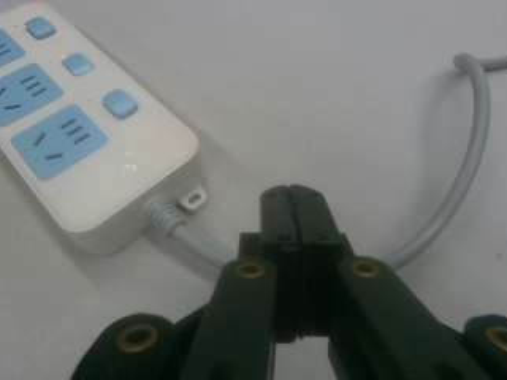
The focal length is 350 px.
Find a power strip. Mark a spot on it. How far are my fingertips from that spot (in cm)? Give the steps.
Where the fingertips would meet: pixel (284, 209), depth ≈ 11.2 cm
Power strip: pixel (99, 146), depth ≈ 15.9 cm
Forward = object depth - fingertip depth = 15.9 - 11.2 = 4.7 cm
Right of the fingertips ≈ -8.2 cm
Down from the fingertips ≈ -2.7 cm
Total distance = sqrt(forward^2 + right^2 + down^2) = sqrt(4.7^2 + (-8.2)^2 + (-2.7)^2) = 9.8 cm
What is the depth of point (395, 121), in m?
0.210
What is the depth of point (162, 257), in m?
0.164
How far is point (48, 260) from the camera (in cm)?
16.1
